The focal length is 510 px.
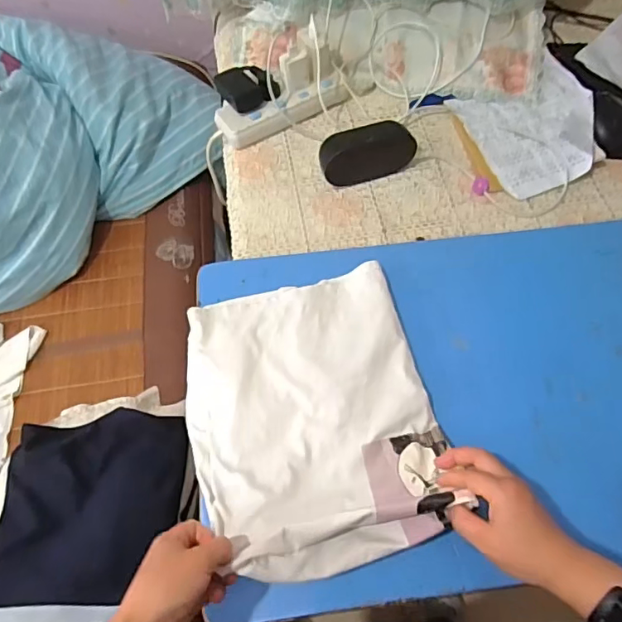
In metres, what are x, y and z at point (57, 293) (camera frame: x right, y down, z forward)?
(-0.515, -0.036, 1.049)

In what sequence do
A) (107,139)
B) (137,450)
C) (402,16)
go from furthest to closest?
(107,139), (402,16), (137,450)

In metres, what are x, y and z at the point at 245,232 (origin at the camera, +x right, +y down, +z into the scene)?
(-0.092, -0.110, 0.714)

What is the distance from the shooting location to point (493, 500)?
1.426 ft

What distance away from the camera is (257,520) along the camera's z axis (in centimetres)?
49.0

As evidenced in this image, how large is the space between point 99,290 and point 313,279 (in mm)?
583

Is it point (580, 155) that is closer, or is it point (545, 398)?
point (545, 398)

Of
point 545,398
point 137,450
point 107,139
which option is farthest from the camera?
point 107,139

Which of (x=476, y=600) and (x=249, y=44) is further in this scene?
(x=476, y=600)

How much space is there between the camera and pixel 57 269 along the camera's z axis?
1014 mm

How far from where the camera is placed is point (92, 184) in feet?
3.399

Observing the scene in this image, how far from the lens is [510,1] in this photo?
31.29 inches

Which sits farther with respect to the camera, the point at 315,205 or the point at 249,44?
the point at 249,44

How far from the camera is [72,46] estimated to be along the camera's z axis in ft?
3.479

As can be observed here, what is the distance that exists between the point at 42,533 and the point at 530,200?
796 mm

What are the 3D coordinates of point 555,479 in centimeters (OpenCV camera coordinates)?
(26.1, 18.0, 55.5)

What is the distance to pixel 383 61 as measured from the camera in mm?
821

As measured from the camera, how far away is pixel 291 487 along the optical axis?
0.522 meters

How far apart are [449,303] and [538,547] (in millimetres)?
311

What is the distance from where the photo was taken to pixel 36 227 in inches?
37.77

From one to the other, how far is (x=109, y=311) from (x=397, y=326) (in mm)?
664

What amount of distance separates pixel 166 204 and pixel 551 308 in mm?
823

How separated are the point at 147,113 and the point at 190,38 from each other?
329 millimetres
